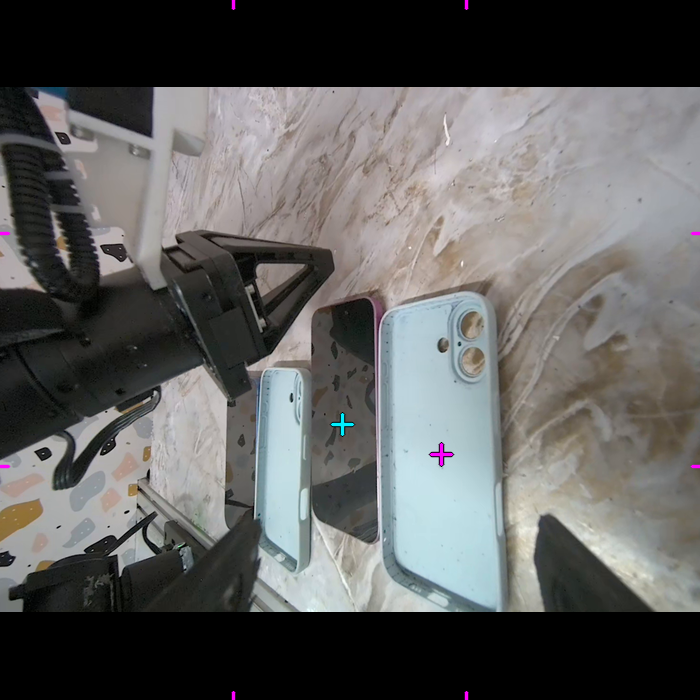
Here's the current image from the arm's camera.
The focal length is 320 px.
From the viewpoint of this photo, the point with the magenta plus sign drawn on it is 17.4 centimeters away.
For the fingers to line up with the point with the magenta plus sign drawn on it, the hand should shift 2.6 centimeters to the right.
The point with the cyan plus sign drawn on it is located 13.6 centimeters from the end effector's fingertips.
